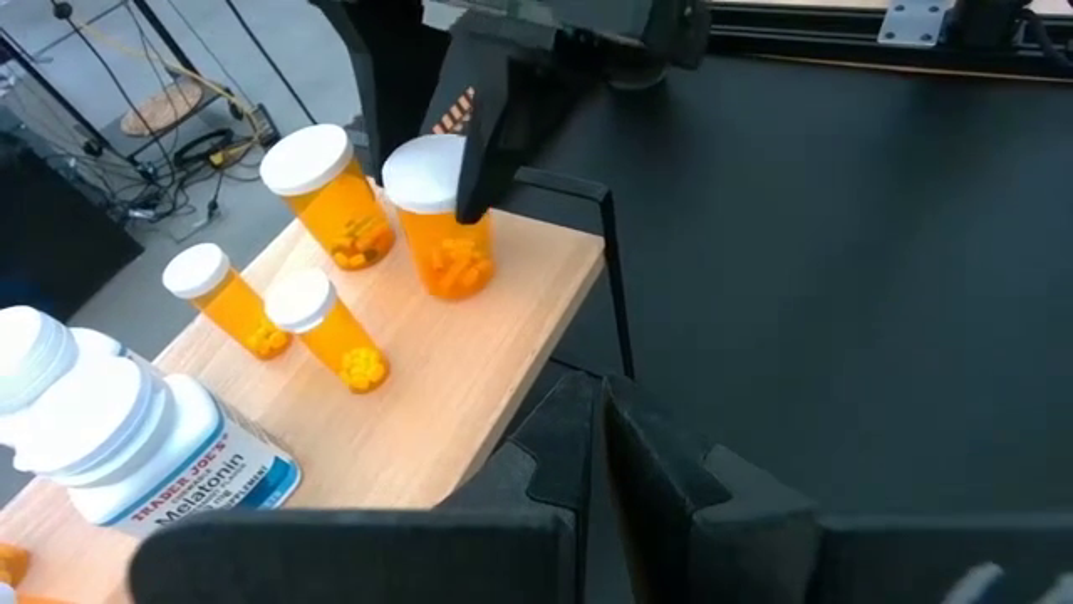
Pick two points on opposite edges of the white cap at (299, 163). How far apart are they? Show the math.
Actual span ≈ 4.5 cm
Endpoints: (263, 182), (348, 139)
Span in pixels = √((348 - 263)² + (182 - 139)²) = 95 px
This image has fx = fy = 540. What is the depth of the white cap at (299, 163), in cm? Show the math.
Distance = focal length · actual span / span in pixels = 540 · 4.5 / 95 = 25.6 cm
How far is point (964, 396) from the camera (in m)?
0.340
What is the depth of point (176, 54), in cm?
243.1
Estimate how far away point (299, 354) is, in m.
0.273
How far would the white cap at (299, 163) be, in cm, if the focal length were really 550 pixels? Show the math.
Distance = focal length · actual span / span in pixels = 550 · 4.5 / 95 = 26.1 cm
